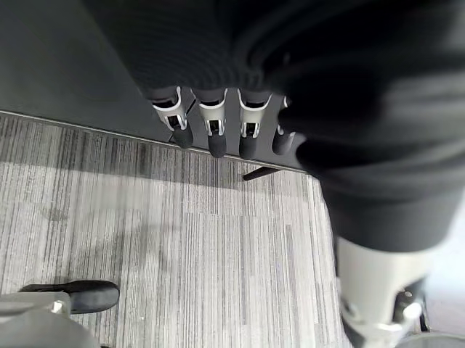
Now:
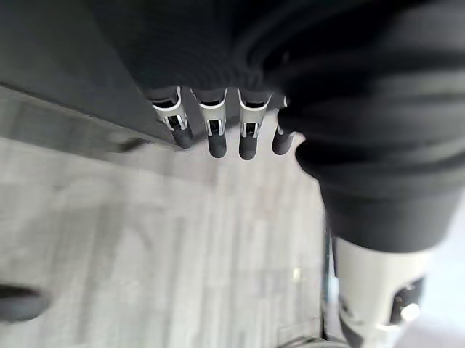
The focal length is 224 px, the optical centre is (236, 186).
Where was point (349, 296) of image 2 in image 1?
on the gripper
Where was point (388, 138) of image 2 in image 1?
on the gripper
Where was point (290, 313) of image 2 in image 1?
hidden
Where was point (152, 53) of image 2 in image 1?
on the gripper
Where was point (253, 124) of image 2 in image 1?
on the gripper
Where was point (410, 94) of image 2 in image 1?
on the gripper
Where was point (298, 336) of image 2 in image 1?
hidden
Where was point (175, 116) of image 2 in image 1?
on the gripper
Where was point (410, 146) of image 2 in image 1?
on the gripper
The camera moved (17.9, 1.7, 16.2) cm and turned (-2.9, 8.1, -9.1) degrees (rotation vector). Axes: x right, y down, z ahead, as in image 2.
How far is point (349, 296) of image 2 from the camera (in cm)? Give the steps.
Same point in image 1: it moves with the camera, so can't triangulate
Depth by eye ≈ 9.5 cm
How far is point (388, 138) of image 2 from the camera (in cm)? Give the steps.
Same point in image 1: it moves with the camera, so can't triangulate
Depth by eye ≈ 5.3 cm
